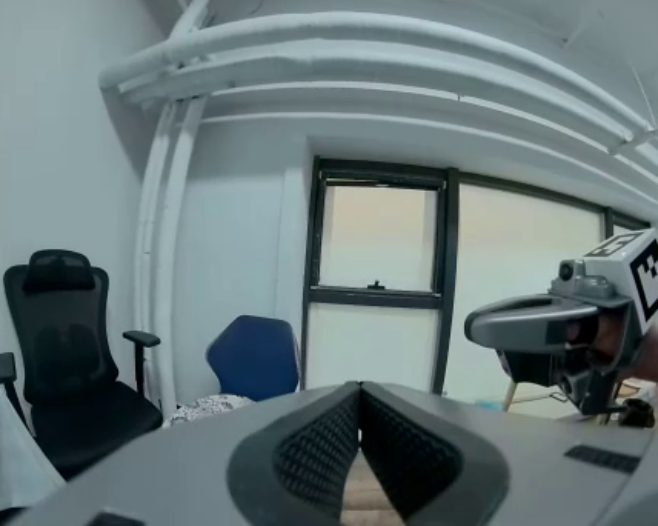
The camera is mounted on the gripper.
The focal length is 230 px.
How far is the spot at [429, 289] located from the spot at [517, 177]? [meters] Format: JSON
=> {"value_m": 0.98}
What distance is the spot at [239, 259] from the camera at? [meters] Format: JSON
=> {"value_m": 1.21}
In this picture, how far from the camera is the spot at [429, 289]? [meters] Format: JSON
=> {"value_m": 1.38}
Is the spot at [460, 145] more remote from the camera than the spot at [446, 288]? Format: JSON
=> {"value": false}
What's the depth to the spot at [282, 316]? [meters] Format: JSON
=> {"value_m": 1.16}
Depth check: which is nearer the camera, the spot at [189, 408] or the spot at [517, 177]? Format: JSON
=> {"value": "spot at [189, 408]"}
